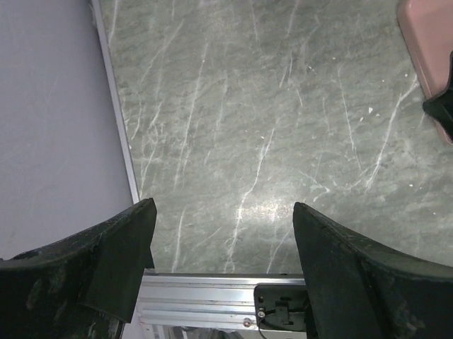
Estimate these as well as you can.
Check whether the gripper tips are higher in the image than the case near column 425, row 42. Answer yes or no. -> no
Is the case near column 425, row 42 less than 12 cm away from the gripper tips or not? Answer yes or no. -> no
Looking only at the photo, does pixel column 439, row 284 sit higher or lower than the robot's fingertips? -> lower
